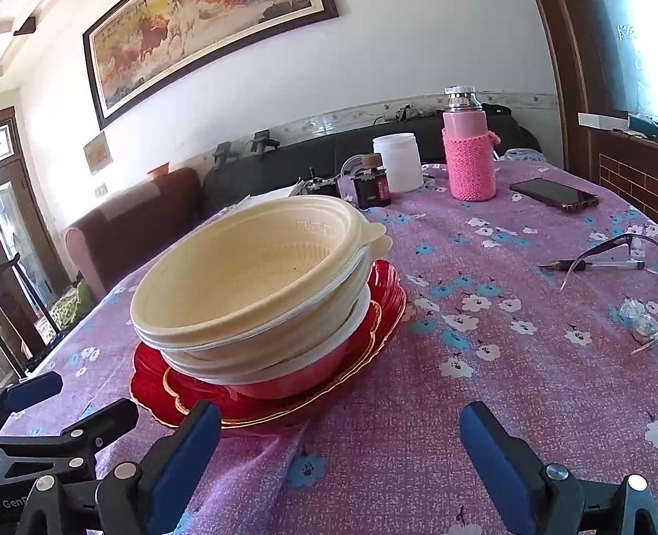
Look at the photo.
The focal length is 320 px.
The segment joining the surface at (x=402, y=124) and the surface at (x=503, y=141) has a length of 52.1 centimetres.
Seen from the camera, the surface at (x=358, y=342) lies at a depth of 19.1 centimetres.
Along the camera's viewing axis, the surface at (x=361, y=287) is 16.2 centimetres out.
The distance from the camera to the surface at (x=503, y=141) is 136.4 centimetres.
The surface at (x=480, y=119) is farther from the camera than the surface at (x=197, y=355) by 27.6 centimetres.
Seen from the camera, the surface at (x=119, y=310) lies at a depth of 42.4 centimetres.
